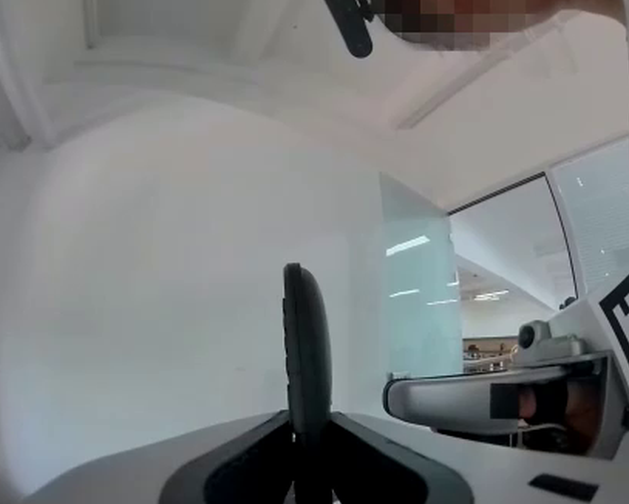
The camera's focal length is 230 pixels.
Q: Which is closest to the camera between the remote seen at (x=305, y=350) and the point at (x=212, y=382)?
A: the remote seen at (x=305, y=350)
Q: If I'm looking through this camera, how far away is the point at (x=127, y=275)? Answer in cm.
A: 78.6 centimeters
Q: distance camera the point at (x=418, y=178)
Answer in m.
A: 1.959 meters
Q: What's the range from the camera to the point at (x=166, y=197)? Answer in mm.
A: 960 millimeters
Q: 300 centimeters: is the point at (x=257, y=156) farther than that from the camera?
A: no
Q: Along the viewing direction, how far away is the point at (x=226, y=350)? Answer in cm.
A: 87.8 centimeters
